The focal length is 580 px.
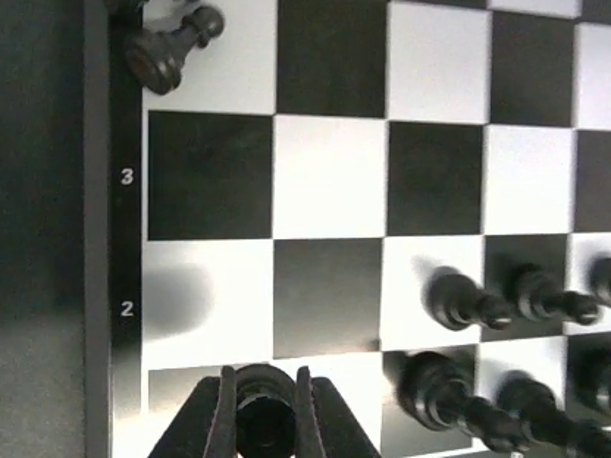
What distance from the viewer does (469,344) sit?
0.559ft

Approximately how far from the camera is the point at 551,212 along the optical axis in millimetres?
177

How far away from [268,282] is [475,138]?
0.235ft

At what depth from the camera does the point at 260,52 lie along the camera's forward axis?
0.141m

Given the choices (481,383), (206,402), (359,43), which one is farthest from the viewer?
(481,383)

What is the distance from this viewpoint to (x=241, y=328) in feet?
0.479

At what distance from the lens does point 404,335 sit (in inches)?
6.41

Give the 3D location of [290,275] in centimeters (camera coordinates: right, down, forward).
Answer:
(-0.4, 1.2, 14.9)

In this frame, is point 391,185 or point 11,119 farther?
point 391,185

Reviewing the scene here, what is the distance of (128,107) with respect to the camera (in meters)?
0.131

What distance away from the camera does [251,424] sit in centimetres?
10.1

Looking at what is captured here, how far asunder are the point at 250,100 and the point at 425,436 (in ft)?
0.348

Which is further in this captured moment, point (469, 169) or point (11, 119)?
point (469, 169)

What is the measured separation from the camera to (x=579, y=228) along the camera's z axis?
0.181 metres

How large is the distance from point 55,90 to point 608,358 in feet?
0.594

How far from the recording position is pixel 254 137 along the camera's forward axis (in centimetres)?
14.3

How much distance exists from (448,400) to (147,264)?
8.6 cm

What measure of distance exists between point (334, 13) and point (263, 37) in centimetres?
2.0

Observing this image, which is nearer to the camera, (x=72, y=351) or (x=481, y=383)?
(x=72, y=351)

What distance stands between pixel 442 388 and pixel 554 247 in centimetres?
5.7

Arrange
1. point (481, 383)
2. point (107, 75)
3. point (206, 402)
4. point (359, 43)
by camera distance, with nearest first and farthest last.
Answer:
point (206, 402), point (107, 75), point (359, 43), point (481, 383)

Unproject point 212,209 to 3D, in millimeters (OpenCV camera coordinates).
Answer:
(-23, -5, 141)

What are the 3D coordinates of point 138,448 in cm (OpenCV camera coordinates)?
(-4.1, 5.4, 14.0)
